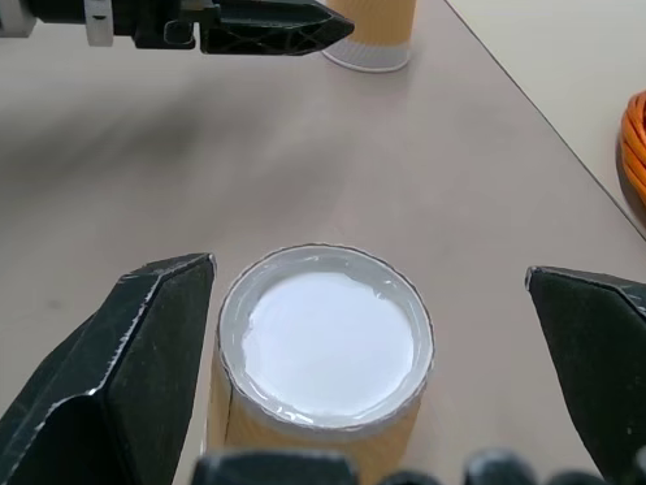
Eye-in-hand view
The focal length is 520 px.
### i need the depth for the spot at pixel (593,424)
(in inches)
approx. 3.1 inches

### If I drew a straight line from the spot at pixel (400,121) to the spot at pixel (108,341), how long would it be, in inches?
approx. 11.6 inches

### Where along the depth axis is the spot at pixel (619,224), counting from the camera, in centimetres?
approx. 28.8 centimetres

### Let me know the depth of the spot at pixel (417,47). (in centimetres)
approx. 40.9 centimetres

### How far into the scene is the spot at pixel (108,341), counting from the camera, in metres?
approx. 0.064 metres

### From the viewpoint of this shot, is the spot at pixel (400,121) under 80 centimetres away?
yep

